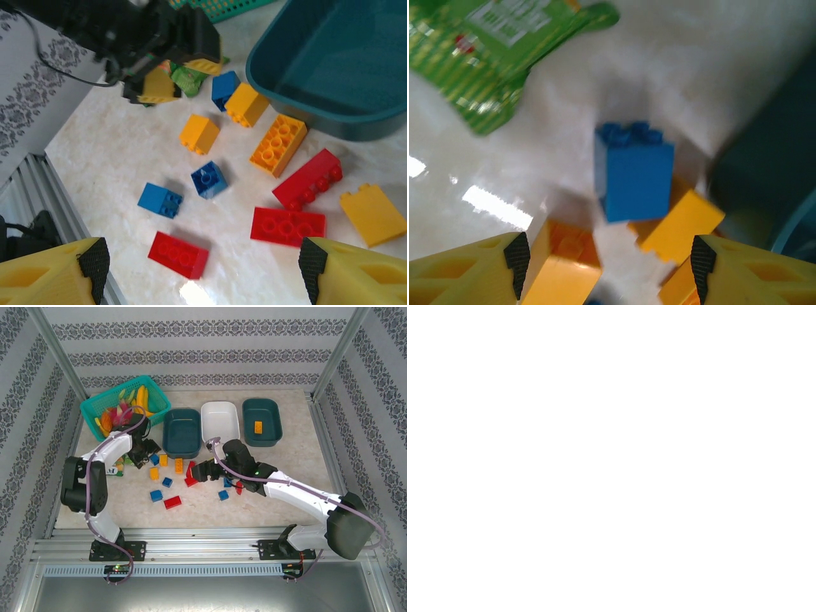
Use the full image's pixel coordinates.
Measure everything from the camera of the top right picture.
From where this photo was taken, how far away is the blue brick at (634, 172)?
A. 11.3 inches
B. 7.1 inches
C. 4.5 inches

C.

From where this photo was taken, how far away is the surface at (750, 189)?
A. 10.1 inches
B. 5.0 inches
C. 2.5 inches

B.

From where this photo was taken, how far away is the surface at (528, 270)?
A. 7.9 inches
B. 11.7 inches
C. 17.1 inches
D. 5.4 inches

D.

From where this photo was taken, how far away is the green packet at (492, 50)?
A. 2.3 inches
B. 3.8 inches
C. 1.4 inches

B.

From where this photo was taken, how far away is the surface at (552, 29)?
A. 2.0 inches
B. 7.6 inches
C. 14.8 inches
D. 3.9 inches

D.

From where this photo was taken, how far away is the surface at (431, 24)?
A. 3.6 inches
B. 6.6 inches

A.

